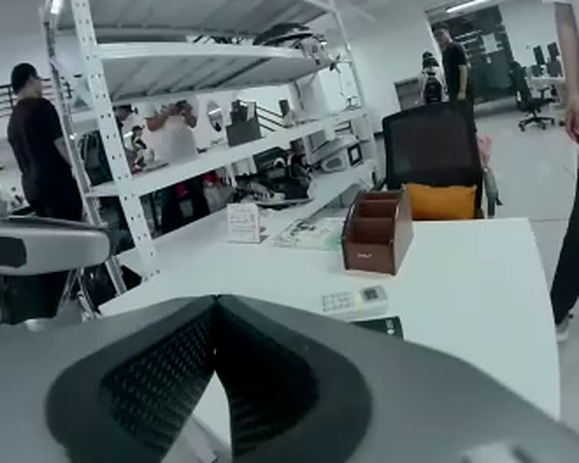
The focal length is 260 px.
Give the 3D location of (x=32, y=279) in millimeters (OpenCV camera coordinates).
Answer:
(-189, 50, 147)

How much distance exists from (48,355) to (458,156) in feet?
5.032

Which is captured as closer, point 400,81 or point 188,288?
point 188,288

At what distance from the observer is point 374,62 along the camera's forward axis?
478.6cm

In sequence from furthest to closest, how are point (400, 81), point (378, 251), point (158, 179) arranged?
1. point (400, 81)
2. point (158, 179)
3. point (378, 251)

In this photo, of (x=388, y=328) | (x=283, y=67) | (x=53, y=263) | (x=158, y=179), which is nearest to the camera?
(x=53, y=263)

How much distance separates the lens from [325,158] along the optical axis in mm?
2004

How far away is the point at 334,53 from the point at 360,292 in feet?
4.995

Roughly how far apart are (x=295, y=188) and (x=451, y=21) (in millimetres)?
5755

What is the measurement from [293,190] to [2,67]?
249.46 inches

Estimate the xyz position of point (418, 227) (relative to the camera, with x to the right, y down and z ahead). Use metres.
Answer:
(0.312, -0.002, 0.651)

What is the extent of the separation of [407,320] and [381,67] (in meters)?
5.794

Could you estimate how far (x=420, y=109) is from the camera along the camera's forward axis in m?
1.325

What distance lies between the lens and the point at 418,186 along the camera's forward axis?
1352 mm

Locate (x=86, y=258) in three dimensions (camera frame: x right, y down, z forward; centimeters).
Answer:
(-13.3, 2.5, 14.9)

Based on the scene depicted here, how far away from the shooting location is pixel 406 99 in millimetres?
4904

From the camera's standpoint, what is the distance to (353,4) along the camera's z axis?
3488mm

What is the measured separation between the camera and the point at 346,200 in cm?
255.5

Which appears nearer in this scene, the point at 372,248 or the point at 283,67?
the point at 372,248

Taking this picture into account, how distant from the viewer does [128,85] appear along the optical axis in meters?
0.925

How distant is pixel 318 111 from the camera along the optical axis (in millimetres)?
2290

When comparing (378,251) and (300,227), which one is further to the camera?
(300,227)

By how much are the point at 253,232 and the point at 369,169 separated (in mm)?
1526
